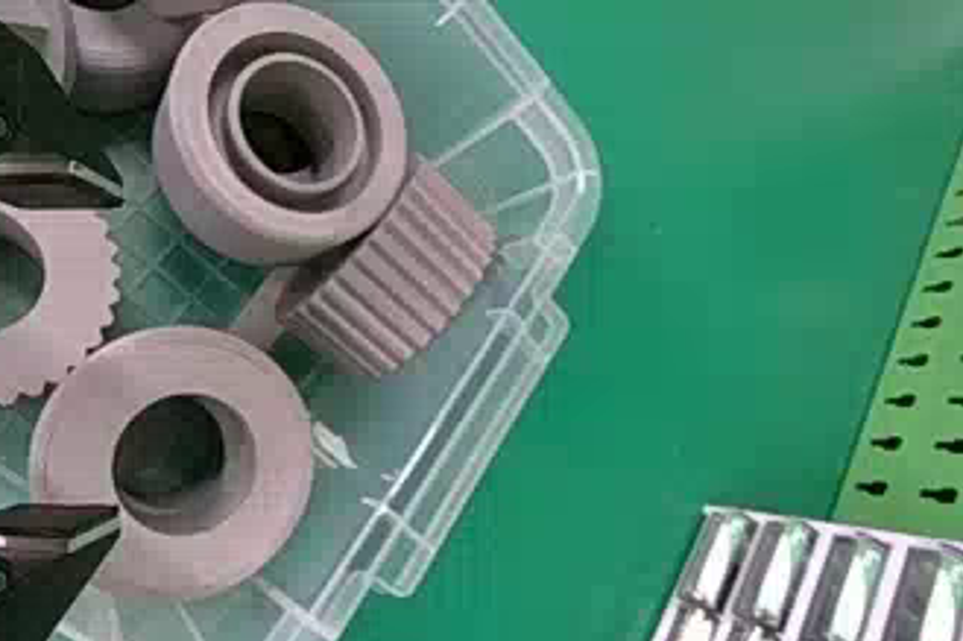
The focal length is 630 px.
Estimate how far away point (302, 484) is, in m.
0.24
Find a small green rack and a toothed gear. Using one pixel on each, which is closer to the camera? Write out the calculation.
Small green rack: at (929, 484), depth ≈ 53.6 cm
Toothed gear: at (367, 308), depth ≈ 27.1 cm
Depths: 27.1 < 53.6
Closer: toothed gear
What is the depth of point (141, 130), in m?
0.32
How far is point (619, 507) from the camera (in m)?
0.46
